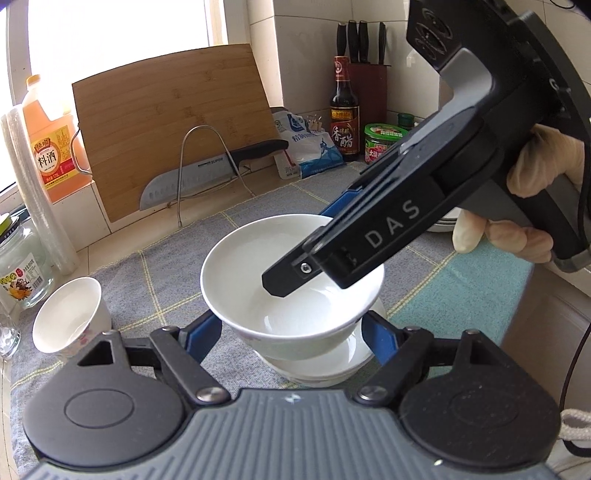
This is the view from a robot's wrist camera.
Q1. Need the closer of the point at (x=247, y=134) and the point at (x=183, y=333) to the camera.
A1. the point at (x=183, y=333)

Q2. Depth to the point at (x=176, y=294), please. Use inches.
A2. Somewhere near 12.2 in.

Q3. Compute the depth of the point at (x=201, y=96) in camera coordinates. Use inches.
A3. The point at (x=201, y=96) sits about 16.3 in away.

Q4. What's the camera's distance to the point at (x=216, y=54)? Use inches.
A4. It's 16.1 in away.

